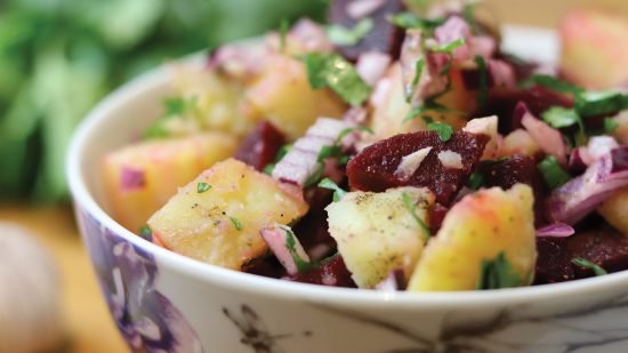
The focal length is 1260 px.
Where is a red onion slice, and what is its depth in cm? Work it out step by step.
Pixel: (308, 151)
Opposite edges: (281, 181), (338, 120)
Span in pixels = √((338 - 281)² + (181 - 120)²) = 83 px
Physical span ≈ 1.7 cm
Depth = focal length × physical span / span in pixels = 1260 × 1.7 / 83 = 25.8 cm
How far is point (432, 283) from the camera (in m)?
0.208
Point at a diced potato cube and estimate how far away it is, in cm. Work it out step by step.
Pixel: (226, 214)
Opposite edges: (153, 234), (302, 193)
Span in pixels = √((302 - 153)² + (234 - 193)²) = 155 px
Physical span ≈ 2.9 cm
Depth = focal length × physical span / span in pixels = 1260 × 2.9 / 155 = 23.6 cm
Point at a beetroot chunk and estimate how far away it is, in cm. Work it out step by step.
Pixel: (428, 170)
Opposite edges: (347, 170), (481, 154)
Span in pixels = √((481 - 347)² + (170 - 154)²) = 135 px
Physical span ≈ 2.5 cm
Depth = focal length × physical span / span in pixels = 1260 × 2.5 / 135 = 23.3 cm
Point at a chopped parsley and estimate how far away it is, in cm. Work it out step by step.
Pixel: (336, 77)
Opposite edges: (303, 55), (368, 96)
Span in pixels = √((368 - 303)² + (96 - 55)²) = 77 px
Physical span ≈ 1.7 cm
Depth = focal length × physical span / span in pixels = 1260 × 1.7 / 77 = 27.8 cm
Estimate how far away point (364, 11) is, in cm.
29.5
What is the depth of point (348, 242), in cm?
21.9
